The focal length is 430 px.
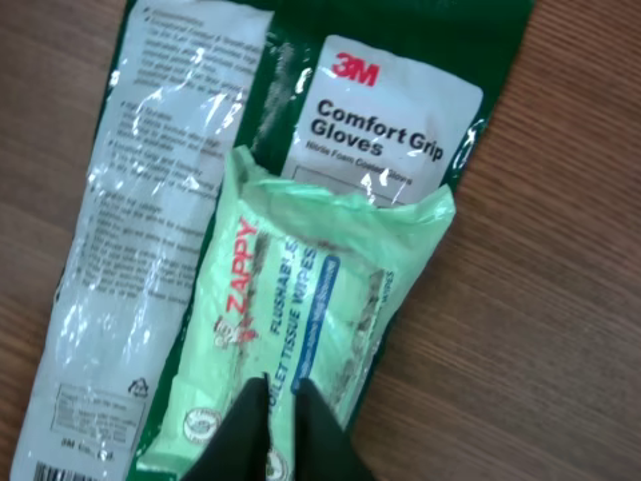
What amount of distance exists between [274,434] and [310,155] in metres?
0.10

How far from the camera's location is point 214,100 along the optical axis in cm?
15.5

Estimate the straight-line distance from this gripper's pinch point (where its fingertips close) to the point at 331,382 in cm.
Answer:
4.4

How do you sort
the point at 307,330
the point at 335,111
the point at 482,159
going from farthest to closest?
1. the point at 482,159
2. the point at 335,111
3. the point at 307,330

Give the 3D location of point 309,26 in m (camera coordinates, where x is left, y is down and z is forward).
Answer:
(0.004, -0.076, 0.154)

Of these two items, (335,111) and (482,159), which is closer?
(335,111)

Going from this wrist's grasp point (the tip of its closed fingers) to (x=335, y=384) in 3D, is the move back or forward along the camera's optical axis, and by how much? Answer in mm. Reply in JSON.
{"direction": "forward", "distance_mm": 41}

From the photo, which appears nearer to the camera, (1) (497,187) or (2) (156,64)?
(2) (156,64)

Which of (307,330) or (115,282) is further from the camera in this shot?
(115,282)

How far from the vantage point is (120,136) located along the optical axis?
0.16 metres

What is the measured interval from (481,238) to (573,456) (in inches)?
4.13

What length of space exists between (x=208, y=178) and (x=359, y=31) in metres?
0.08

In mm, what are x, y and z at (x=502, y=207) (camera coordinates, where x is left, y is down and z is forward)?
(-73, -13, 180)

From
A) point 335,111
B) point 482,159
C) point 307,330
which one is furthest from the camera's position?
point 482,159

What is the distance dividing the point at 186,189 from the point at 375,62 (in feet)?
0.27

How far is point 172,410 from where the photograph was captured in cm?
15.4

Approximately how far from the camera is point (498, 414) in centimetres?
19.2

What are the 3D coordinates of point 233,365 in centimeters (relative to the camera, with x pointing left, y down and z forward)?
(3.0, 4.3, 14.8)

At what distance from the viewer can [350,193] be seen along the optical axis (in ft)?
0.53

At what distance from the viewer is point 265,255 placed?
135 mm

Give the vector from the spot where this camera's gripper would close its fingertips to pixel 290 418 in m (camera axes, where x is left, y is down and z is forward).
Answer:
(0.001, 0.024, 0.047)

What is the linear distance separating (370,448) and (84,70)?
0.20 meters

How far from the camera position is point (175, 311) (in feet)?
0.54

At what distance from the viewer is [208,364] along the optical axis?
0.487 ft

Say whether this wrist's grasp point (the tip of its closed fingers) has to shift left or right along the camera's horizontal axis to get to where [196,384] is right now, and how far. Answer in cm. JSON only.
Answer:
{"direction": "left", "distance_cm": 3.5}

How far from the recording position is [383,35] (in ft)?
0.51

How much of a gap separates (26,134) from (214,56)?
0.280ft
